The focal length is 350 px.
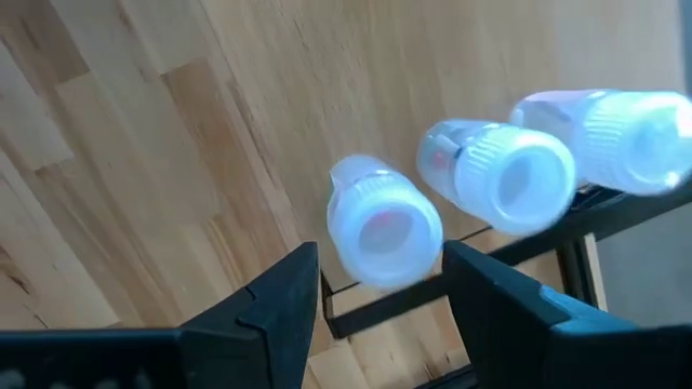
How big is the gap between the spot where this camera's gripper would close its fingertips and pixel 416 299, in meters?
0.044

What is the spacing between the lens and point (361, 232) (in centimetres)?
10.2

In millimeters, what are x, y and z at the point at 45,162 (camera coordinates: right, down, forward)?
(-239, -25, 269)

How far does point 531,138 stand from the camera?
0.103 meters

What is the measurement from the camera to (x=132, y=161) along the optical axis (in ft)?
0.913

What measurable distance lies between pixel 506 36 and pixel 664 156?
0.076 m

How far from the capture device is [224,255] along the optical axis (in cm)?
30.9

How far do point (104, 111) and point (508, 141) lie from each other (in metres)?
0.291

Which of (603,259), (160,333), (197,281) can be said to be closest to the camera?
(160,333)

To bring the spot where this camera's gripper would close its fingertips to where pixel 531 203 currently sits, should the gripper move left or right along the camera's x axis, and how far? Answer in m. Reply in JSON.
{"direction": "right", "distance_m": 0.043}

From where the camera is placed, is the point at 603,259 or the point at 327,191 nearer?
the point at 327,191

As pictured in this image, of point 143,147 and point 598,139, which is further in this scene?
point 143,147

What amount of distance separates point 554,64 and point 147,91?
0.895ft

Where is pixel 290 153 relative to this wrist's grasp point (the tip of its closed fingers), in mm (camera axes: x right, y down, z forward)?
(-37, -36, 42)

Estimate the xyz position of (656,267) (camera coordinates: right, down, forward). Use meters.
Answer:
(0.319, 0.077, 0.363)

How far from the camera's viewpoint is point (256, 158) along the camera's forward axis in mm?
291

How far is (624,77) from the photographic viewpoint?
159 millimetres

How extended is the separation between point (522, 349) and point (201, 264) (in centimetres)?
29.6

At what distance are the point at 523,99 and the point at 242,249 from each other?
250mm

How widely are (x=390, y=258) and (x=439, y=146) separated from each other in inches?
2.18

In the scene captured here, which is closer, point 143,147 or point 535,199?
point 535,199

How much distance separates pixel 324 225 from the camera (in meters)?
0.161

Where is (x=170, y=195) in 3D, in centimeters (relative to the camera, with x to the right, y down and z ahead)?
(-15.2, 0.0, 28.9)

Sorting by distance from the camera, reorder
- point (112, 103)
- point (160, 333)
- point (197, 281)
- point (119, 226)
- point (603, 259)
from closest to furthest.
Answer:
point (160, 333) → point (112, 103) → point (119, 226) → point (197, 281) → point (603, 259)

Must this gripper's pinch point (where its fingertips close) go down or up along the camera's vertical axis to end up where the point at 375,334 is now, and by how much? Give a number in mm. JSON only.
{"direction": "down", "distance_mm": 123}

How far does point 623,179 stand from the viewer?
0.107 metres

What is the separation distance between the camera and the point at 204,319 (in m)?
0.061
